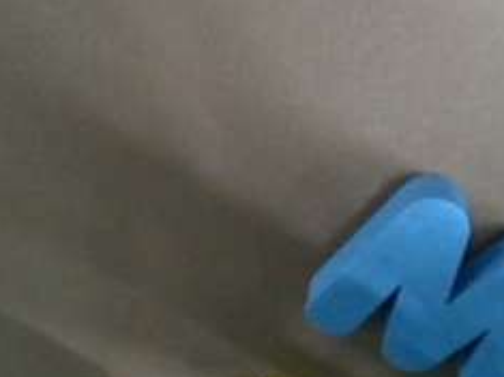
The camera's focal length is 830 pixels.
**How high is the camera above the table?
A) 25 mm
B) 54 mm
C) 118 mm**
C) 118 mm

